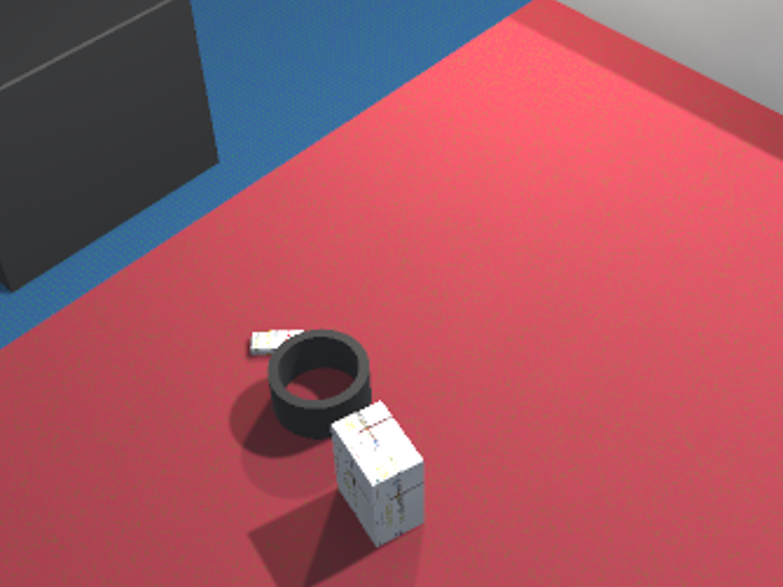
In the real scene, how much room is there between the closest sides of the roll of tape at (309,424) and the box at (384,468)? Approximately 4.9 cm.
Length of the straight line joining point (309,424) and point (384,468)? Approximately 14.5 cm.
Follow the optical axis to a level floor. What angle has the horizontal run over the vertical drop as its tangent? Approximately 42 degrees.
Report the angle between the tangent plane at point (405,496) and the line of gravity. Approximately 0 degrees.
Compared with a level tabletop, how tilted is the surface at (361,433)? Approximately 0 degrees.
